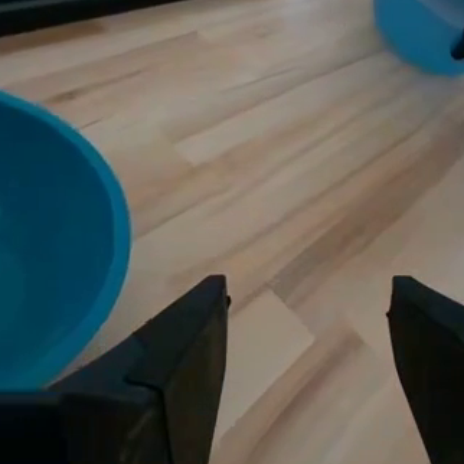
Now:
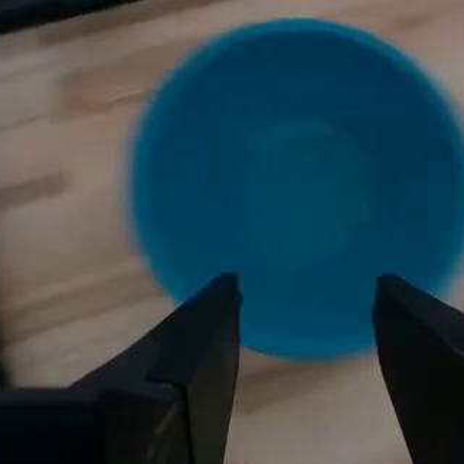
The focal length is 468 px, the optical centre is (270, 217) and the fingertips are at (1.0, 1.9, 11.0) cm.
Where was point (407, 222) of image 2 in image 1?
[69, 266]
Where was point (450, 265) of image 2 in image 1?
[104, 287]
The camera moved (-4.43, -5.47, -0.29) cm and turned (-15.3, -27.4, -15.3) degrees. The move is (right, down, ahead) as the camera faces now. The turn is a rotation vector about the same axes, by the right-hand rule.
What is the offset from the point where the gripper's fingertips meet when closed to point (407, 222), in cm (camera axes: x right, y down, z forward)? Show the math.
Same point in image 1: (69, 266)
Lens distortion: small
With the camera's turn undone = (69, 266) rotated by (15.3, 27.4, 15.3) degrees = (313, 118)
Shift in y = 118 - 222 = -104 px
Pixels from centre = 118 - 217 = -99 px
Depth = (focal length × move down - pixels from centre × move ahead) / shift = (468 × (-5.47) - (-99) × (-0.29)) / (-104) = (-2559.96 - 28.71) / (-104) = -2588.67 / (-104) = 24.9 cm
Right of the camera = (x - centre x) × depth / focal length = (407 - 270) × 24.9 / 468 = 7.3 cm
Down from the camera = (y - centre y) × depth / focal length = (222 - 217) × 24.9 / 468 = 0.3 cm
From the fingertips = (right, down, depth) - fingertips = (7.3, 0.3, 24.9) - (1.0, 1.9, 11.0) = (6.3, -1.6, 13.9) cm
If I closed now, would that point be between the fingertips? no
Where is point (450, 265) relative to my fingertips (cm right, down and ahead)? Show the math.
Same point in image 1: (104, 287)
Lens distortion: small
With the camera's turn undone = (104, 287) rotated by (15.3, 27.4, 15.3) degrees = (338, 145)
Shift in y = 145 - 265 = -120 px
Pixels from centre = 145 - 217 = -72 px
Depth = (focal length × move down - pixels from centre × move ahead) / shift = (468 × (-5.47) - (-72) × (-0.29)) / (-120) = (-2559.96 - 20.88) / (-120) = -2580.84 / (-120) = 21.5 cm
Right of the camera = (x - centre x) × depth / focal length = (450 - 270) × 21.5 / 468 = 8.3 cm
Down from the camera = (y - centre y) × depth / focal length = (265 - 217) × 21.5 / 468 = 2.2 cm
From the fingertips = (right, down, depth) - fingertips = (8.3, 2.2, 21.5) - (1.0, 1.9, 11.0) = (7.3, 0.3, 10.5) cm
If I closed now, would that point be between the fingertips? no
